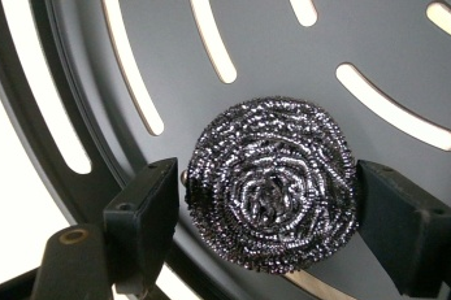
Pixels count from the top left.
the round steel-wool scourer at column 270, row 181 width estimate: 45 millimeters.
